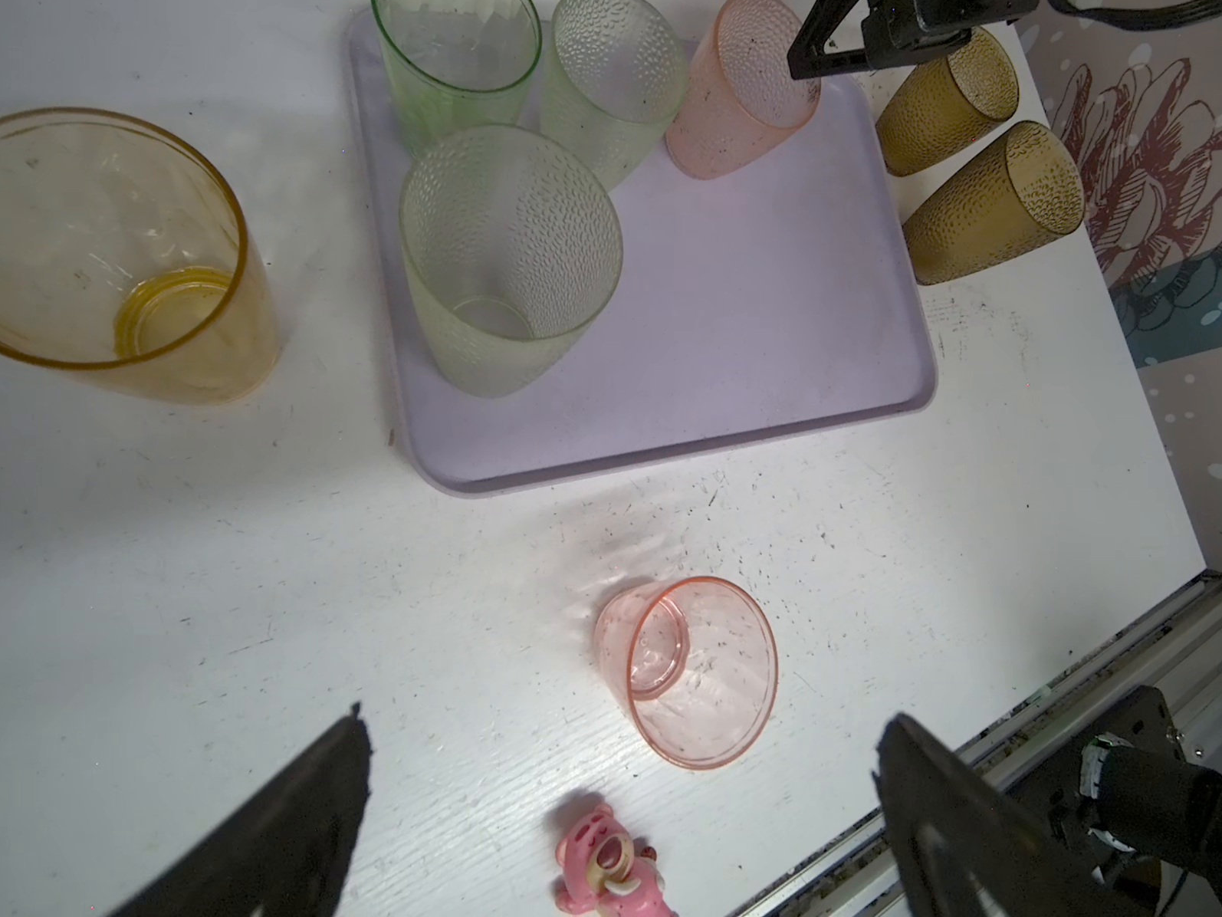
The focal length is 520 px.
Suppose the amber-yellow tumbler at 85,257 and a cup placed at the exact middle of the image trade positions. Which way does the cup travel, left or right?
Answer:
Left
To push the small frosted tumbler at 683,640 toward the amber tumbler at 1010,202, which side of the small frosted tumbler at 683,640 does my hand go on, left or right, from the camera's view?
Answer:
Left
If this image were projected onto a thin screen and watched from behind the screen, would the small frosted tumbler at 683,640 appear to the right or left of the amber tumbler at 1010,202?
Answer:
Right
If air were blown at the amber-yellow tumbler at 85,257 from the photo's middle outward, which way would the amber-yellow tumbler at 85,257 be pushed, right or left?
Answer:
Left
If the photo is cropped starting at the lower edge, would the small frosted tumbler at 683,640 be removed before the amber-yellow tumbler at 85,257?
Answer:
Yes
